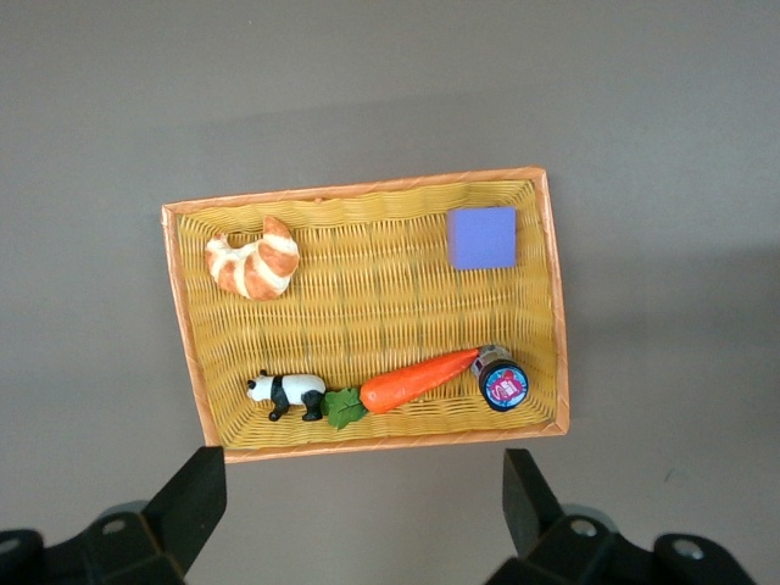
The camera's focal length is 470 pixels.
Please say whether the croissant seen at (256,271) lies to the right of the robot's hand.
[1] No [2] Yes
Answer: 1
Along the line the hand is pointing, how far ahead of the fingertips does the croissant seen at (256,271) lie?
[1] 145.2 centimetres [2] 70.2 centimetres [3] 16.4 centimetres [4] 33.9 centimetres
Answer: 4
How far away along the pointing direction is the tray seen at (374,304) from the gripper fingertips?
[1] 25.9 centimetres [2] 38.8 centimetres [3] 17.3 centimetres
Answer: 2
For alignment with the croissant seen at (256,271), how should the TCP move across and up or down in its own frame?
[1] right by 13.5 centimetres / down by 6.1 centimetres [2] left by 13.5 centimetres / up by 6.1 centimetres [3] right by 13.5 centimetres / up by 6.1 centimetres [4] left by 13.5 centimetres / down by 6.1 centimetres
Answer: 2
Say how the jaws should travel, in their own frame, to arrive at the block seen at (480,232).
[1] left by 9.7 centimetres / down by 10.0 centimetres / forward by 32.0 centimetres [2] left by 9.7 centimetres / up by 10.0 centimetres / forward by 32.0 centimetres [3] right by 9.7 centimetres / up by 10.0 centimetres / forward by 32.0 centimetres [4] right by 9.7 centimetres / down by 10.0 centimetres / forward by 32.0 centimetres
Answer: 3
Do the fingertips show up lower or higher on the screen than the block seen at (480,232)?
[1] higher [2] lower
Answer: 2
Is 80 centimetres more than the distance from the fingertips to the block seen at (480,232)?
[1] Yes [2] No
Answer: 1
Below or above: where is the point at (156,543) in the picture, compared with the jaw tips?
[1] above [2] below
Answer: 2
